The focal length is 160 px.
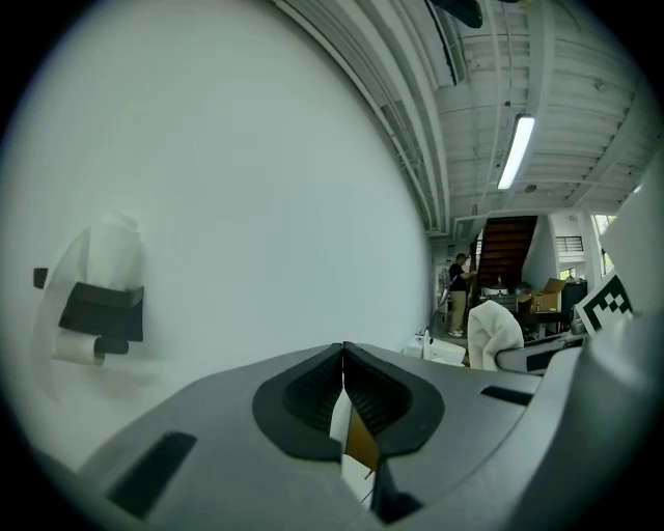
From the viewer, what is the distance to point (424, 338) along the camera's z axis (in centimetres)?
116.1

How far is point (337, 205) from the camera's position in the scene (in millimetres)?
601

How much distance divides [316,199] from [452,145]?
208.9 centimetres

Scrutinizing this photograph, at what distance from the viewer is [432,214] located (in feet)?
8.251

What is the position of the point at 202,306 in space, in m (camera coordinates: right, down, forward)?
(-0.257, 0.079, 0.245)

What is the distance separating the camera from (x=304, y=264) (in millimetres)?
459

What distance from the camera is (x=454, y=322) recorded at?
9.059ft

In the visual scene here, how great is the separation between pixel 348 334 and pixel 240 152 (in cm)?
71.2

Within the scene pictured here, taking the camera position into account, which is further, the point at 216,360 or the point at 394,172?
the point at 394,172

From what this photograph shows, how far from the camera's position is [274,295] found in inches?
14.79

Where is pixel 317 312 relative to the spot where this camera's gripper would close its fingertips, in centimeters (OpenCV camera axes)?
(-6.6, 10.0, 38.4)

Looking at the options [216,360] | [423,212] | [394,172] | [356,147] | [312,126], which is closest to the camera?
[216,360]

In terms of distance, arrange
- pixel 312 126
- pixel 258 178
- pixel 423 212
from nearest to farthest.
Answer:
pixel 258 178
pixel 312 126
pixel 423 212

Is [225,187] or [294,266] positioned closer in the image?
[225,187]

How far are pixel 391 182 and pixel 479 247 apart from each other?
4.086m

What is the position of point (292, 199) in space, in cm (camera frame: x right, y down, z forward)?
(-12.7, -19.2, 42.7)

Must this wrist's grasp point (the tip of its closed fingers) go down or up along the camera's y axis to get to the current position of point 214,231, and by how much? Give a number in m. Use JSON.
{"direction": "up", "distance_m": 0.122}

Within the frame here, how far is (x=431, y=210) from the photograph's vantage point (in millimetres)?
2391

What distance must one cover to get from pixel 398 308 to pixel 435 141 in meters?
1.570

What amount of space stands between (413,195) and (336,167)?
6.576ft

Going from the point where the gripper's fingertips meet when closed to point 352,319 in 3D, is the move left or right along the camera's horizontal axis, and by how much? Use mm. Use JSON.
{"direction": "right", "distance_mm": 63}

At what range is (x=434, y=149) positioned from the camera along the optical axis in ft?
4.065

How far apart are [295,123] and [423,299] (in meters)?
2.883

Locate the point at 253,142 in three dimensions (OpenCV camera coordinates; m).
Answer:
(-0.215, -0.322, 0.320)

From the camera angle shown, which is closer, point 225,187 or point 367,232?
point 225,187

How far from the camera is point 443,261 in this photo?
12.989 ft

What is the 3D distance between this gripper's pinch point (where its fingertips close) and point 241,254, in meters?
0.307
